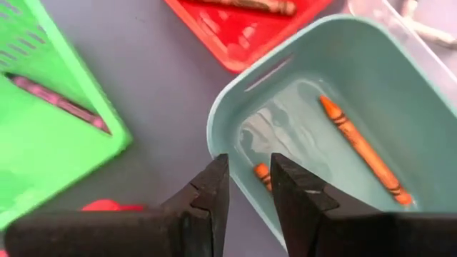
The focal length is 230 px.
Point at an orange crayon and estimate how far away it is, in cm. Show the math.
Position in the image: (360, 145)
Edge pixels: (320, 96), (409, 204)
Size in the image = sqrt((409 - 320)^2 + (204 - 96)^2) = 140 px
True size ≈ 9.5 cm
Distance = focal length * true size / size in the image = 230 * 9.5 / 140 = 15.6 cm
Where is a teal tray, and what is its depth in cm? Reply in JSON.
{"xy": [400, 100], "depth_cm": 12.7}
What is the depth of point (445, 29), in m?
0.170
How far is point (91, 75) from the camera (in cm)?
16.4
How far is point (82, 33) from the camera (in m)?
0.167
